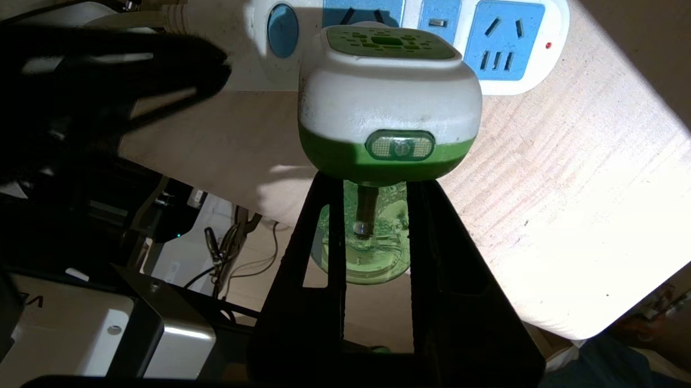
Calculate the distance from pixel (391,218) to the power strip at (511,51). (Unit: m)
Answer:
0.11 m
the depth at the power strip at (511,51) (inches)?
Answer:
7 in
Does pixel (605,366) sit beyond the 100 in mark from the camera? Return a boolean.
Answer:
false
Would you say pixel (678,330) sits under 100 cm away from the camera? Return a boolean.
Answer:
false
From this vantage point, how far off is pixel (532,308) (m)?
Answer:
0.34 m
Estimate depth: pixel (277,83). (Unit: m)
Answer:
0.17 m
